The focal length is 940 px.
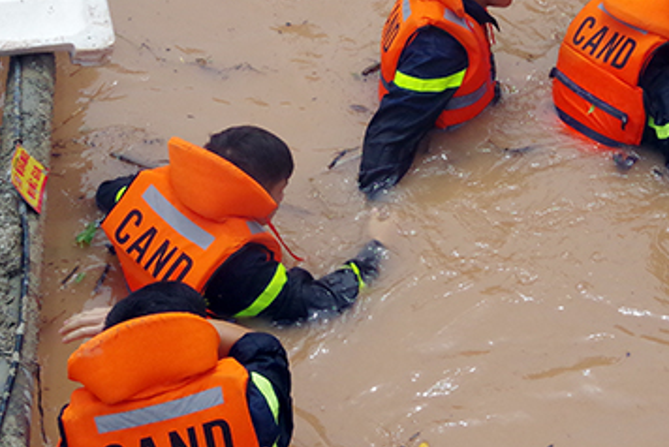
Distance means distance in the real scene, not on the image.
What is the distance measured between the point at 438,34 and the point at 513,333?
1317mm

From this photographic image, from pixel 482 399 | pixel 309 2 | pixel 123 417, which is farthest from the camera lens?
pixel 309 2

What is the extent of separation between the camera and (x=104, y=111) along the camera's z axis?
15.1ft

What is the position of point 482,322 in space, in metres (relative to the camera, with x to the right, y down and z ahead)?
(0.56, 0.37, 3.56)

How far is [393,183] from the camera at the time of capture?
13.4 ft

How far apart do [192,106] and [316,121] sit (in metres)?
0.62

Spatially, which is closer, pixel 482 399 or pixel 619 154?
pixel 482 399

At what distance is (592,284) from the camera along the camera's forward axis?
3.65m

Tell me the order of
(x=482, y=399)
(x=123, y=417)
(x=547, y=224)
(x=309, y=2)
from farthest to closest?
1. (x=309, y=2)
2. (x=547, y=224)
3. (x=482, y=399)
4. (x=123, y=417)

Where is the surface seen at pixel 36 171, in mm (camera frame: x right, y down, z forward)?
(-1161, -203, 3702)

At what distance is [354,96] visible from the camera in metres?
4.66

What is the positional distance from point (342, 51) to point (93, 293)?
1961 millimetres

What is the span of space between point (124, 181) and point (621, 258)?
2.03 metres

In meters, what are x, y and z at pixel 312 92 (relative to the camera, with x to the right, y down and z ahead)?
(-0.11, -0.66, 4.70)

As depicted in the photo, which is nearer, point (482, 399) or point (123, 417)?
point (123, 417)

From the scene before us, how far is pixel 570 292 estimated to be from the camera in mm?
3634

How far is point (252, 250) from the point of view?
3.30 meters

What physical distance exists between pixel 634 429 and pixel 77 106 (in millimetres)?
3007

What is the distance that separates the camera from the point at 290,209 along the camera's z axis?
4.10 m

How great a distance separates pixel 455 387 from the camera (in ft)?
11.0

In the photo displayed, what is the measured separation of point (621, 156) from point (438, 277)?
109cm

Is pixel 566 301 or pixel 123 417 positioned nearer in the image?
pixel 123 417

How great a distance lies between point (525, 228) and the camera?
3.91 metres
